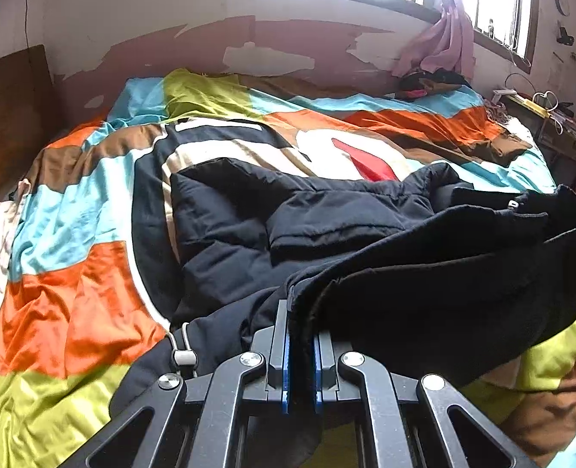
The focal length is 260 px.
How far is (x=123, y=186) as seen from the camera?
416 mm

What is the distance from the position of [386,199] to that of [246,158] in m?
0.261

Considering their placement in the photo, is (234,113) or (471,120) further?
(471,120)

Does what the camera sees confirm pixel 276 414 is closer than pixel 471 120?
Yes

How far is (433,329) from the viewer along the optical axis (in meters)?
0.108

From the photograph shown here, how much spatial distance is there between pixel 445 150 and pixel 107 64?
1379 millimetres

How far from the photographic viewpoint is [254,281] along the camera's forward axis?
29.0 centimetres

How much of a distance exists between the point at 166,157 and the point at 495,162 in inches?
40.37

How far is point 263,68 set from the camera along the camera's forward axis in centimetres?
94.7

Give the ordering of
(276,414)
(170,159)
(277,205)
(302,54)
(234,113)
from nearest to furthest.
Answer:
(276,414) < (277,205) < (170,159) < (234,113) < (302,54)

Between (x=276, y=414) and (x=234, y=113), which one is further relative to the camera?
(x=234, y=113)

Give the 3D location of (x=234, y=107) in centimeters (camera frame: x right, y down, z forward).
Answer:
(-16.1, -37.7, 70.9)

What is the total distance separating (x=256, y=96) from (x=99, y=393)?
0.859 m

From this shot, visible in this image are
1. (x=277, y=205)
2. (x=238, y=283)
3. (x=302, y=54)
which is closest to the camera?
(x=238, y=283)

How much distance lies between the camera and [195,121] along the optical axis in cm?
53.1

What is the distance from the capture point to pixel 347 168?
0.535 metres

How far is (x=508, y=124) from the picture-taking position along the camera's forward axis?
853mm

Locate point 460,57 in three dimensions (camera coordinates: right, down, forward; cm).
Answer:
(80.6, -85.0, 83.8)

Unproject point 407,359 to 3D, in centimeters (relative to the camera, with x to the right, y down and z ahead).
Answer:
(5.7, 6.0, 10.7)

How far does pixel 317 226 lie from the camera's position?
32.9 centimetres

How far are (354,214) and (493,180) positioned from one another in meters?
0.616

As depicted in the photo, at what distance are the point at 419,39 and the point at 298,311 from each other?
1.336 meters

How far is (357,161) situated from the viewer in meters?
0.544
